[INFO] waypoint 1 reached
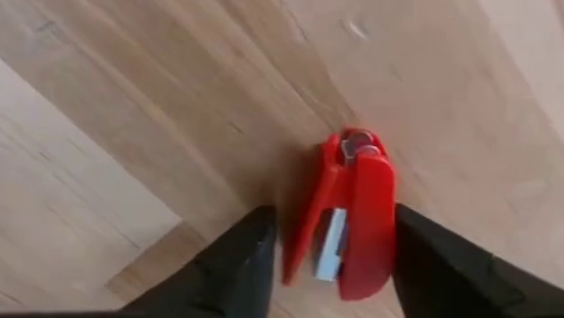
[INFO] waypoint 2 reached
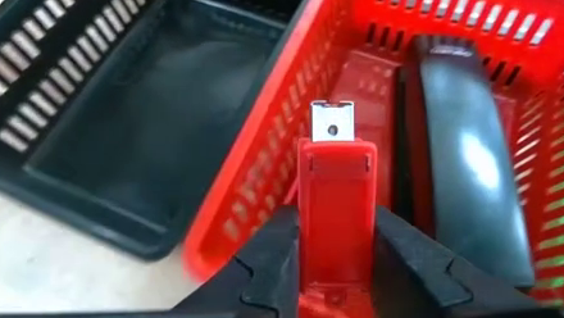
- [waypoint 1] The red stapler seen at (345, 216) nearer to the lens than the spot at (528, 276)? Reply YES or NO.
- NO.
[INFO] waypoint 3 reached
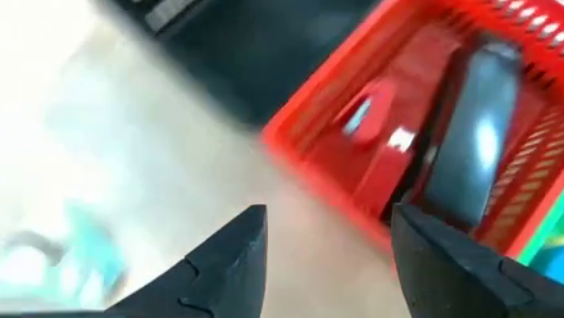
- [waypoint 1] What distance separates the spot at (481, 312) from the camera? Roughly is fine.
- 6 centimeters.
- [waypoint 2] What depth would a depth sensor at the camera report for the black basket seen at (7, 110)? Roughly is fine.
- 17 centimeters.
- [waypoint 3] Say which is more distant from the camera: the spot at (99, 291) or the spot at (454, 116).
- The spot at (99, 291).
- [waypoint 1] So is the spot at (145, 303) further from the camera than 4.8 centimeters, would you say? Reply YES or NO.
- YES.
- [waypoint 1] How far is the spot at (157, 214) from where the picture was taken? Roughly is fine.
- 11 centimeters.
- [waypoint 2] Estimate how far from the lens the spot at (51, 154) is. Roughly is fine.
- 20 centimeters.
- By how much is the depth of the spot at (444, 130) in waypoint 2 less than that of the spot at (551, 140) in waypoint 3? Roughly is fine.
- 7 centimeters.
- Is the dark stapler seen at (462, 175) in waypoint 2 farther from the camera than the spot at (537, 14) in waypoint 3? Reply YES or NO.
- NO.
